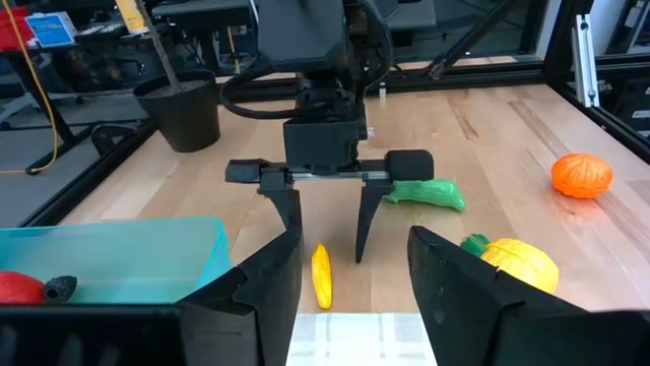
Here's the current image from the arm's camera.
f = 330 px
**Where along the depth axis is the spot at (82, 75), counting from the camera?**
335.0 centimeters

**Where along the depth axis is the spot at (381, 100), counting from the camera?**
62.1 centimeters

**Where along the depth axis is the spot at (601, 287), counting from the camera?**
26.6 centimeters

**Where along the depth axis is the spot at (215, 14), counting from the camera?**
91.9 centimeters

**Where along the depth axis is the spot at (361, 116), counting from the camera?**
26.8 centimeters

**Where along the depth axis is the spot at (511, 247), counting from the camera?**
25.5 centimeters

